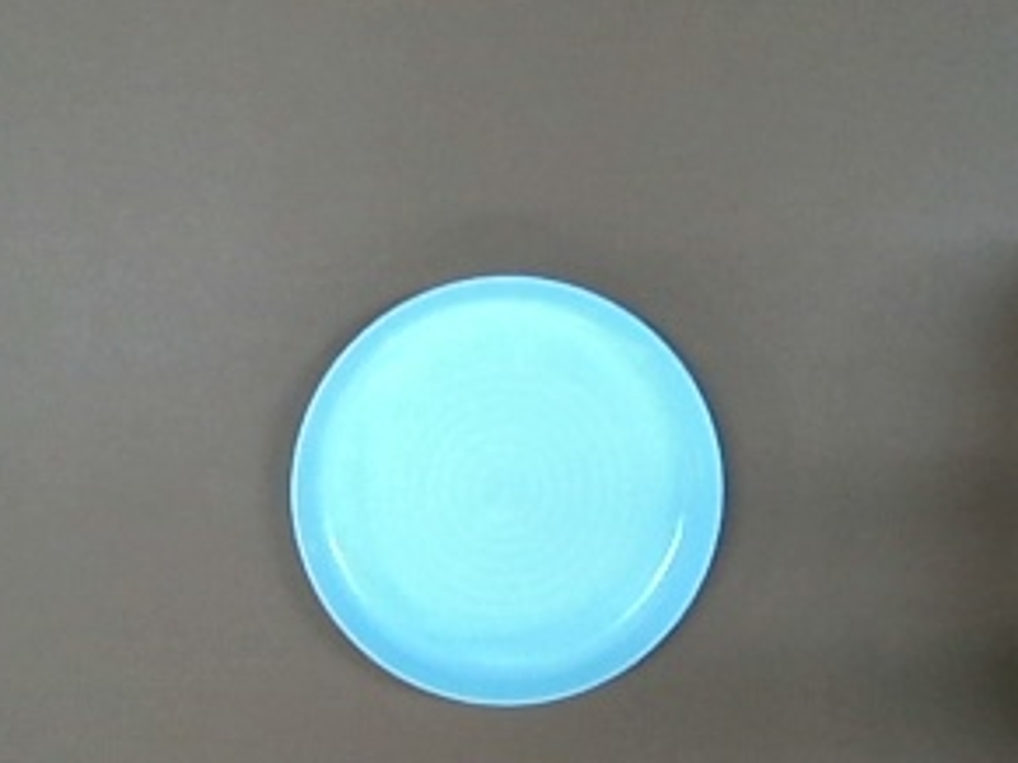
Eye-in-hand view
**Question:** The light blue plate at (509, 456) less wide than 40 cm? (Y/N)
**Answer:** Y.

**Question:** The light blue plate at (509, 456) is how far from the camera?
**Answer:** ~59.6 cm.

